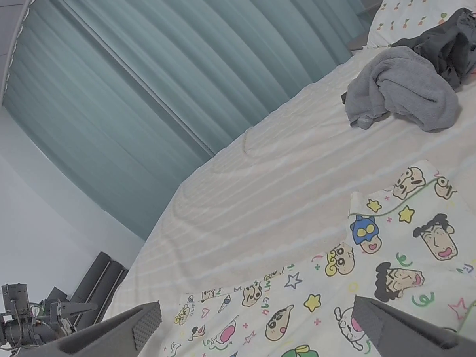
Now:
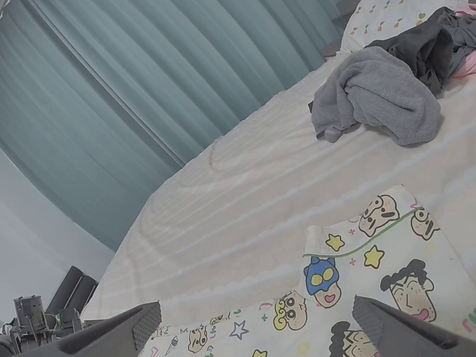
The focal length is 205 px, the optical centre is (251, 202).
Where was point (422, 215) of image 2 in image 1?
[443, 182]
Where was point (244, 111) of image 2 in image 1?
[272, 102]
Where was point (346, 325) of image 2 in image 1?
[387, 265]
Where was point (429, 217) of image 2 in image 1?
[449, 183]
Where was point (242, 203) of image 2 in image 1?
[284, 182]
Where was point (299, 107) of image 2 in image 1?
[330, 98]
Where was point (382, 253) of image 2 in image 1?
[412, 211]
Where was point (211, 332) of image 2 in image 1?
[265, 287]
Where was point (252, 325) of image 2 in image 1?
[305, 275]
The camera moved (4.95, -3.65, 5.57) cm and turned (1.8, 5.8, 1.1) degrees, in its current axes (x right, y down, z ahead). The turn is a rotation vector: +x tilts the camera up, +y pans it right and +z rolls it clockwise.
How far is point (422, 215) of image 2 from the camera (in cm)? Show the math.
In image 1: (443, 182)
Lens distortion: too large to triangulate
Depth by eye ≈ 17.1 cm
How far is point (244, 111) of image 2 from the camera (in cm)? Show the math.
In image 1: (272, 102)
Lens distortion: too large to triangulate
Depth by eye ≈ 137.4 cm
